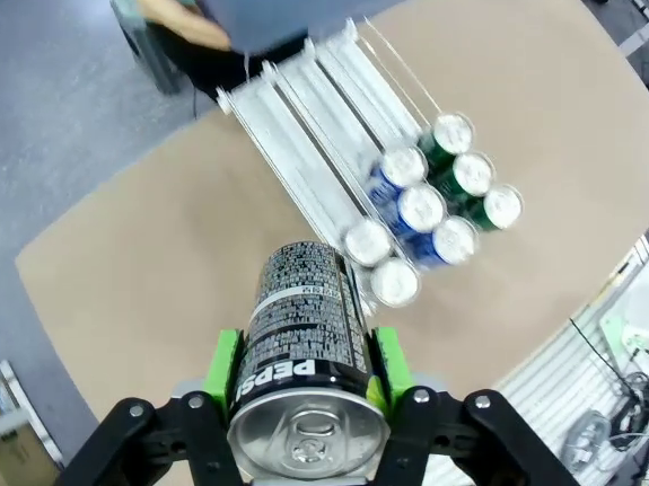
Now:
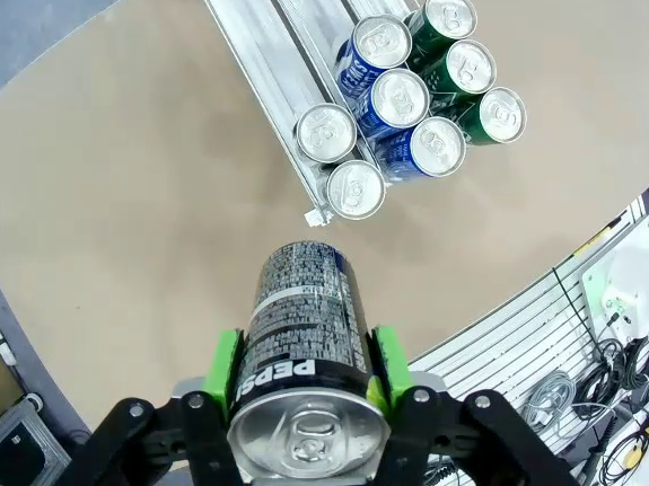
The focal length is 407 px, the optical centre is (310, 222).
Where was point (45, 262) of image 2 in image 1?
[124, 363]
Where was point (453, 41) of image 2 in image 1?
[458, 153]
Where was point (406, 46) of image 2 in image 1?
[422, 165]
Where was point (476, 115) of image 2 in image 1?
[483, 209]
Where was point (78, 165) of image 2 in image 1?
[151, 279]
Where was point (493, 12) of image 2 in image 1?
[488, 110]
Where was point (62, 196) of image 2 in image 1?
[138, 307]
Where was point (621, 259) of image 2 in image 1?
[633, 300]
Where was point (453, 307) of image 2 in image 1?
[485, 368]
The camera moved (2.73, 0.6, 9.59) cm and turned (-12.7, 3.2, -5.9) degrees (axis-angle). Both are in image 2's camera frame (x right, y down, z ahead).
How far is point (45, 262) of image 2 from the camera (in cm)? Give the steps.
In image 1: (124, 363)
Lens distortion: too large to triangulate
Depth ≈ 45.8 cm
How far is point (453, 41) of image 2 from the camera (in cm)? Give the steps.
In image 1: (458, 153)
Lens distortion: too large to triangulate
Depth ≈ 33.0 cm
